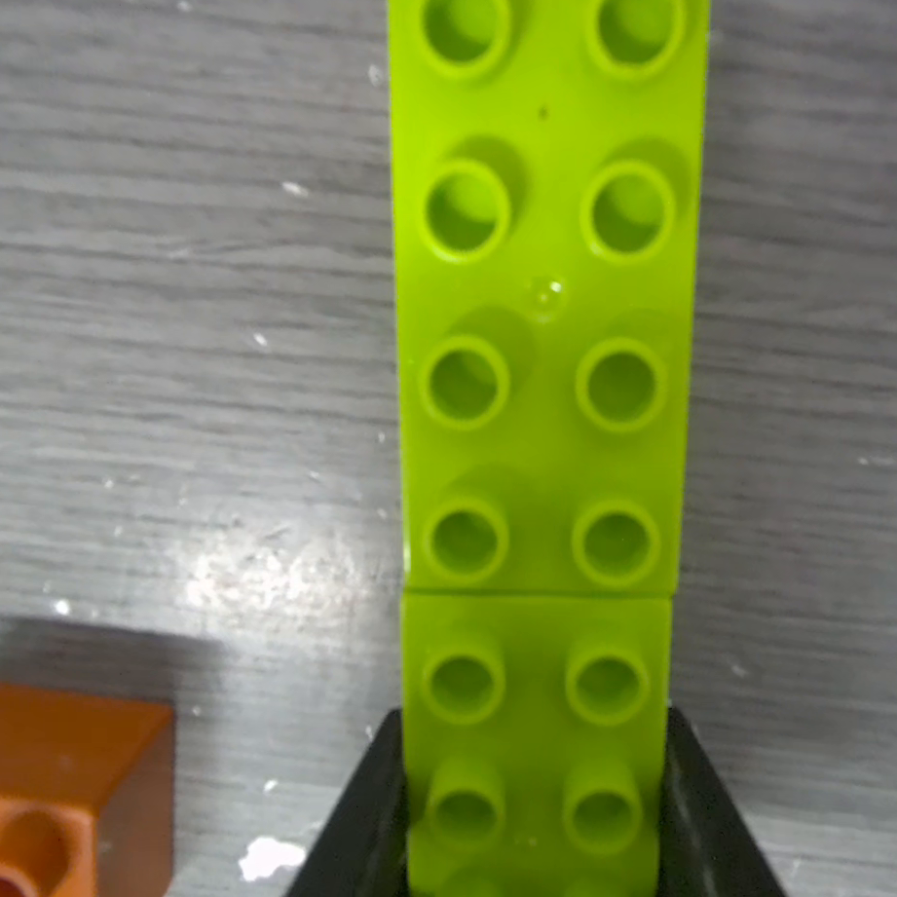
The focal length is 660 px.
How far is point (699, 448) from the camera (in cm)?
9.0
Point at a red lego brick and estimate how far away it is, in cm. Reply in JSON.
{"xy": [13, 809], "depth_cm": 8.2}
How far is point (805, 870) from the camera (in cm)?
10.2
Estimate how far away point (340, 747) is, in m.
0.100
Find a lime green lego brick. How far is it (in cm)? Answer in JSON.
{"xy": [532, 675], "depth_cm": 7.3}
